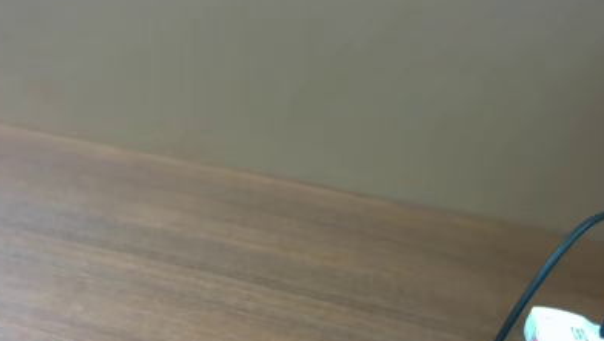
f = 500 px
1. Identify whichever of the spot at pixel column 563, row 306 and the spot at pixel column 151, row 175 lies farther from the camera.
spot at pixel column 151, row 175
2. Can you tell how far the spot at pixel column 561, row 131 is from the camera, in centimeters? Roughly is fine. Leave out the unit.
56
3. how far is it the spot at pixel column 563, row 306 to the spot at pixel column 151, row 175
Use centimeters. Roughly is fine. Leave out the unit.
47
4. Find out if the spot at pixel column 441, row 53 is farther than 110 centimeters from the camera
True or false?
false
5. The spot at pixel column 83, row 108 and the spot at pixel column 441, row 53: distance, in centimeters? Roughly is fine. Leave out the unit.
47
6. depth of the spot at pixel column 83, row 108
Use centimeters. Roughly is fine. Leave out the unit.
68
7. If you stretched a string from the spot at pixel column 184, row 64 straight to the spot at pixel column 561, row 131, how long would it be, in centimeters? Roughly is fine. Leave out the unit.
45
